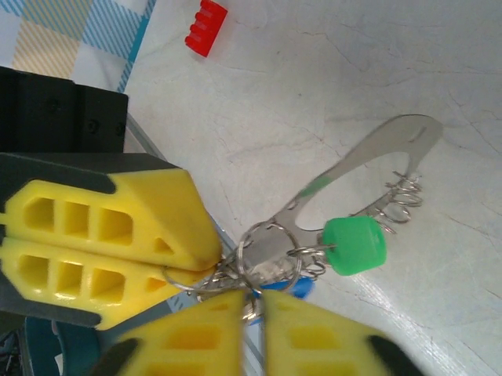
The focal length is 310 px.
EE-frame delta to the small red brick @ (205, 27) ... 5.7 cm left, 8.5 cm up, 37.5 cm forward
